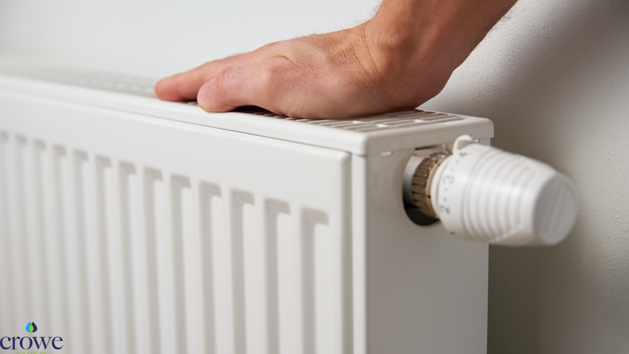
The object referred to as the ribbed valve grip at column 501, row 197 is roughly 2.8 inches long.
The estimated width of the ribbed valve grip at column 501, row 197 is 1.7 inches.
